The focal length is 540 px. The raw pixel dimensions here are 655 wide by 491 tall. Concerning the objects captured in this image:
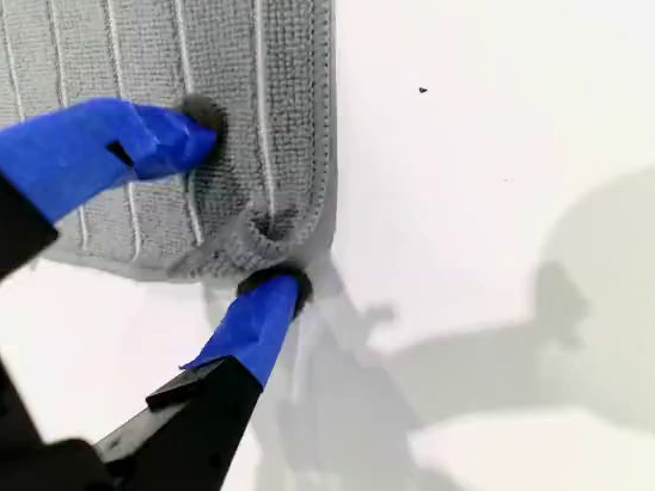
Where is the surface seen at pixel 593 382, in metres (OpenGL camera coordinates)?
(0.059, -0.031, -0.122)

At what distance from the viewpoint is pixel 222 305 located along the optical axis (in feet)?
0.56

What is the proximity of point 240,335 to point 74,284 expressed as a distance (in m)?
0.12

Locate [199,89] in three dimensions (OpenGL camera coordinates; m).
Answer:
(-0.034, 0.041, -0.141)

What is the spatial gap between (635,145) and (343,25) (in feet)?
0.23

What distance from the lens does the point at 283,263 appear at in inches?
6.15

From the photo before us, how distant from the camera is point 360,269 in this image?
0.473 feet

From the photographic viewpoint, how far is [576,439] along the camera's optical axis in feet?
0.42

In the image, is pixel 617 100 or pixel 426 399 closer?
pixel 617 100

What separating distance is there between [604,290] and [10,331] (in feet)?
0.79

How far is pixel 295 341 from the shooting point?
6.37 inches

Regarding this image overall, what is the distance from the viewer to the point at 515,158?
0.384 ft

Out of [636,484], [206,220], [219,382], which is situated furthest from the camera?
[206,220]

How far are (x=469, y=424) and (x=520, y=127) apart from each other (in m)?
0.08

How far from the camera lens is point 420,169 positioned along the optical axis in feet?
0.42

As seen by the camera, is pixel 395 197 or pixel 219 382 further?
pixel 395 197

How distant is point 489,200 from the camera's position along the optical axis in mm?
122

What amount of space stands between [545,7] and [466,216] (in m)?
0.05

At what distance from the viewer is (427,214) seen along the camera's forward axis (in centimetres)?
13.1

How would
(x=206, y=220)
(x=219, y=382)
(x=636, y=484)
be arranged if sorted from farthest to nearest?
(x=206, y=220), (x=636, y=484), (x=219, y=382)

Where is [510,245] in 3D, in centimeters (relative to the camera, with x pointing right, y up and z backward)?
(4.2, 0.0, -12.3)

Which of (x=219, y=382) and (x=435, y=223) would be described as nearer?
(x=219, y=382)

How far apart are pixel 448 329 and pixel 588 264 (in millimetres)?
37
